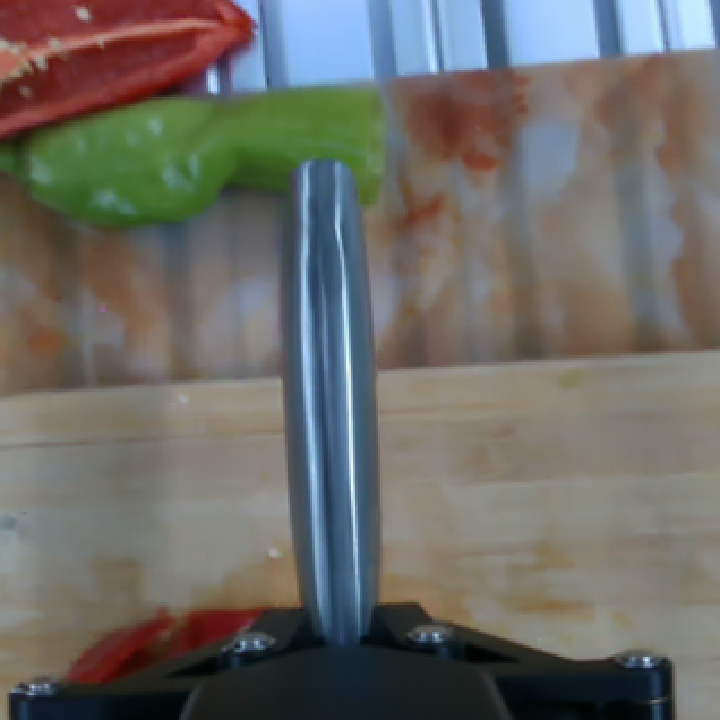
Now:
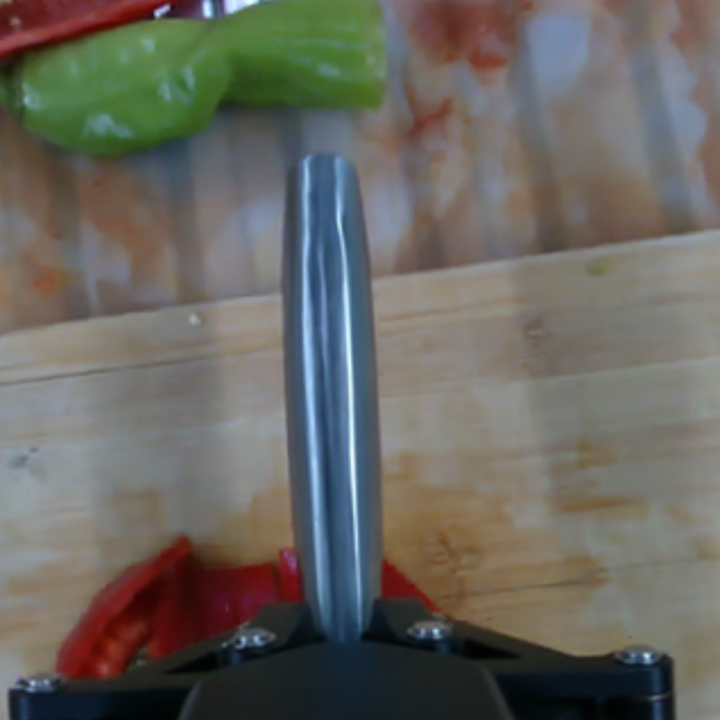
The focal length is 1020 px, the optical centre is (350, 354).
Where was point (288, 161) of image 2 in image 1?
[283, 243]
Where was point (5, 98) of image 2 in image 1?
[12, 167]
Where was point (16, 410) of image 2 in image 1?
[8, 473]
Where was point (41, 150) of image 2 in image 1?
[44, 211]
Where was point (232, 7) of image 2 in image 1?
[238, 87]
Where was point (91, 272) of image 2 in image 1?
[87, 336]
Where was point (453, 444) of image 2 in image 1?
[420, 539]
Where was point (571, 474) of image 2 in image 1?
[527, 575]
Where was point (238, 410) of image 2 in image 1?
[220, 490]
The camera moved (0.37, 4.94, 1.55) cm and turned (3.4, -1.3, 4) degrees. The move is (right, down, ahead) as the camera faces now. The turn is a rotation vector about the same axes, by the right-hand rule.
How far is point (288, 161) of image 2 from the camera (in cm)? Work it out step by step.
Match in image 1: (283, 243)
Lens distortion: small
With the camera's turn undone = (283, 243) rotated by (-3.4, 1.3, -4) degrees = (301, 308)
Shift in y = 308 - 161 = 147 px
Pixels from centre = 308 - 354 = -46 px
Depth = (focal length * move down - pixels from centre * move ahead) / shift = (1020 * 4.94 - (-46) * 1.55) / 147 = (5038.8 - (-71.3)) / 147 = 5110.1 / 147 = 34.8 cm
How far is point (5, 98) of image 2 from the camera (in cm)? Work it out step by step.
Match in image 1: (12, 167)
Lens distortion: small
With the camera's turn undone = (12, 167) rotated by (-3.4, 1.3, -4) degrees = (30, 253)
Shift in y = 253 - 98 = 155 px
Pixels from centre = 253 - 354 = -101 px
Depth = (focal length * move down - pixels from centre * move ahead) / shift = (1020 * 4.94 - (-101) * 1.55) / 155 = (5038.8 - (-156.55)) / 155 = 5195.35 / 155 = 33.5 cm
